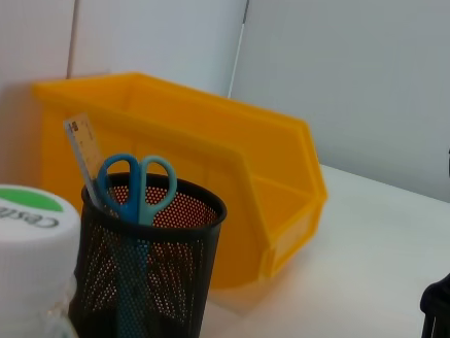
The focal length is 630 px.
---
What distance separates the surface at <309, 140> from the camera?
The surface at <309, 140> sits about 56 cm away.
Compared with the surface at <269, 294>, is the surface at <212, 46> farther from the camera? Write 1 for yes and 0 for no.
1
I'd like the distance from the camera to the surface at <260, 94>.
Depth: 94 cm.
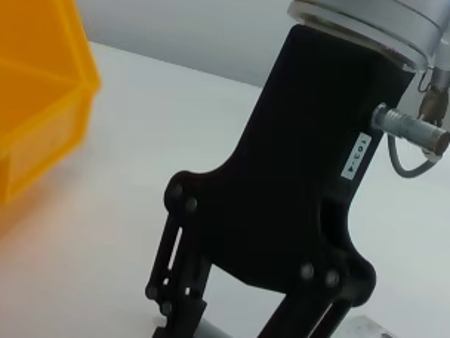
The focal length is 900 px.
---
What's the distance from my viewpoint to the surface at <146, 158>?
61 cm, roughly.
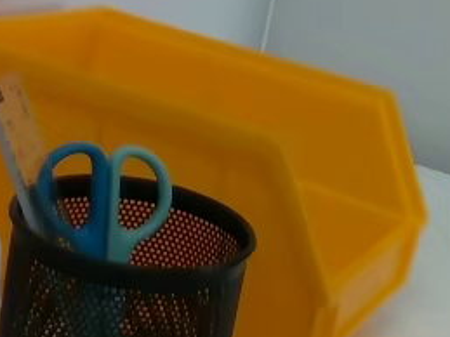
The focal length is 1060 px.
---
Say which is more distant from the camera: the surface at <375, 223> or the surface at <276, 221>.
The surface at <375, 223> is deeper.
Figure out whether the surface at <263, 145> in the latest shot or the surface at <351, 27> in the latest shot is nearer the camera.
The closer one is the surface at <263, 145> in the latest shot.
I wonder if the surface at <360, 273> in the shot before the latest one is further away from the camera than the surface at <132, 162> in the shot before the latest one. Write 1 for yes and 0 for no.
0
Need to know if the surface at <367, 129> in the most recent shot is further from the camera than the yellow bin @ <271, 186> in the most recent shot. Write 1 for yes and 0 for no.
1
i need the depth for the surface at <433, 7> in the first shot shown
About 81 cm.
